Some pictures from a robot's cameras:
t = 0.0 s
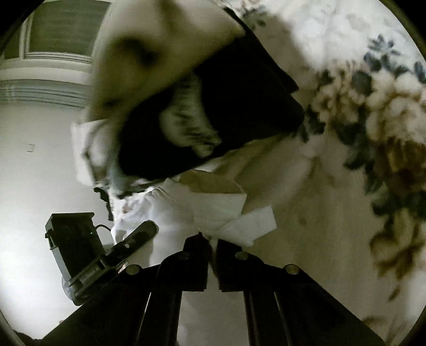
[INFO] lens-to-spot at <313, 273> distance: 119mm
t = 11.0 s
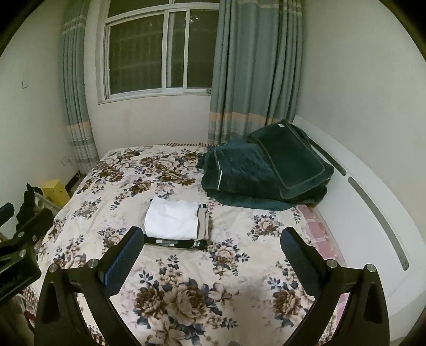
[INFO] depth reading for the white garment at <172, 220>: 644mm
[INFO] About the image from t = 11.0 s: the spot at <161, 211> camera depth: 666mm
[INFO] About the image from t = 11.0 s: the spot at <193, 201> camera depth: 966mm
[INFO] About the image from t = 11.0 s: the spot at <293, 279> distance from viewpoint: 585mm
